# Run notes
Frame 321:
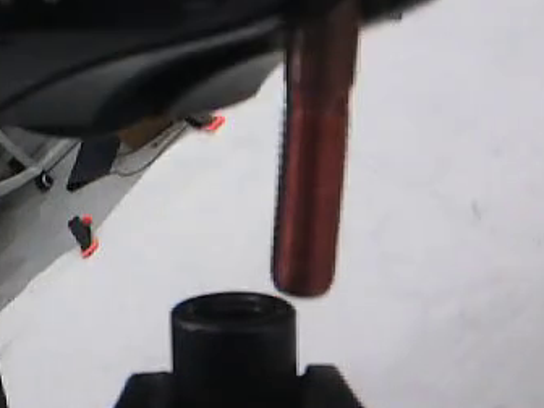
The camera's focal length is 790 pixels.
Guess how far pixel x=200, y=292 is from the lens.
Looks like 530 mm.
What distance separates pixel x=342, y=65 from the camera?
108 mm, roughly.
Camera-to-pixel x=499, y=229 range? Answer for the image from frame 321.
414 mm or so.
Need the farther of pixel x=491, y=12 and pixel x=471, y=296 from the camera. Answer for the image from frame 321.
Pixel x=491, y=12 is the more distant one.
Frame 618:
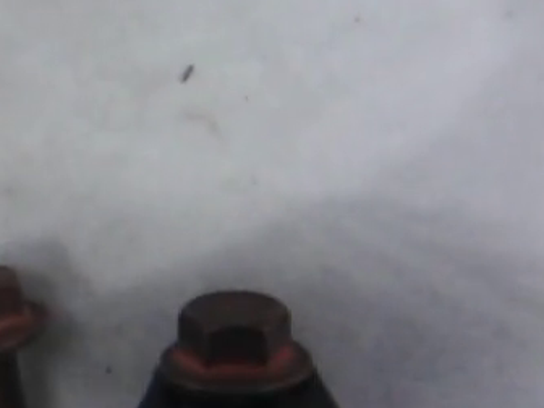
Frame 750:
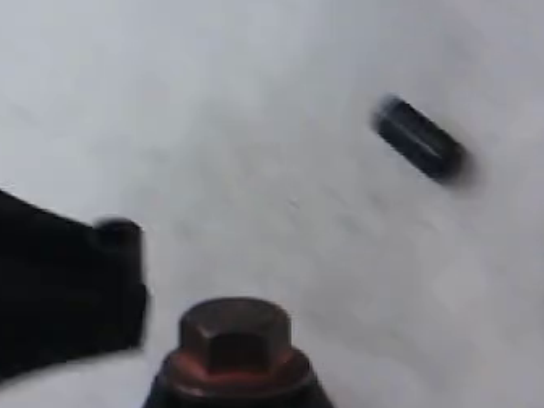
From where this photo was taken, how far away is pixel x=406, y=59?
323 mm or so.
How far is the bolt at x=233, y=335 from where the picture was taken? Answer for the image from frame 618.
Estimated at 101 mm.
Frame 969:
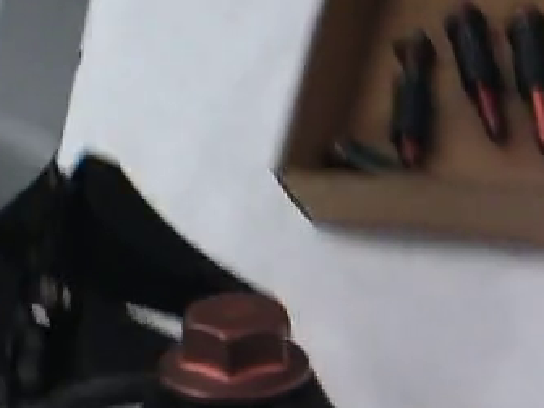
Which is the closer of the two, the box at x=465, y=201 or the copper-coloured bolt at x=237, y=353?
The copper-coloured bolt is the nearer one.
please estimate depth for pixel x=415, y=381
Pixel x=415, y=381 sits about 341 mm away.
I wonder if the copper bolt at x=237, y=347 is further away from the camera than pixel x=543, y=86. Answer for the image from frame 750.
No.
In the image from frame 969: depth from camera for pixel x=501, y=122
It's roughly 384 mm from the lens.
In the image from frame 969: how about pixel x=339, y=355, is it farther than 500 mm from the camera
No.
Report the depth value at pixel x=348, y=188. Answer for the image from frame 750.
320 mm from the camera.
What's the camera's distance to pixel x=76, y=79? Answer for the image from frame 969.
Roughly 519 mm from the viewpoint.
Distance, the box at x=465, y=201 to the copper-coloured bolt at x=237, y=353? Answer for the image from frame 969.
Approximately 251 mm.
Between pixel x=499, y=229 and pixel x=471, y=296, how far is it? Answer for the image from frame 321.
Close to 41 mm.
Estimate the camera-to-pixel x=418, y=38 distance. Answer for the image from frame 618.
It's roughly 108 mm from the lens.
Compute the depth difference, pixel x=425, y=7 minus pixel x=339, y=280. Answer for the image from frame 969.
by 58 mm
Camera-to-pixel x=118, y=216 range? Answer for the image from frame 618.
Looks like 109 mm.
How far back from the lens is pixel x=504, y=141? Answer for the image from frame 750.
About 294 mm from the camera.
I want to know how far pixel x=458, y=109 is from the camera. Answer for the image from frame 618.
Its depth is about 110 mm.
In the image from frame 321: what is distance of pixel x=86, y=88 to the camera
140 mm or so.
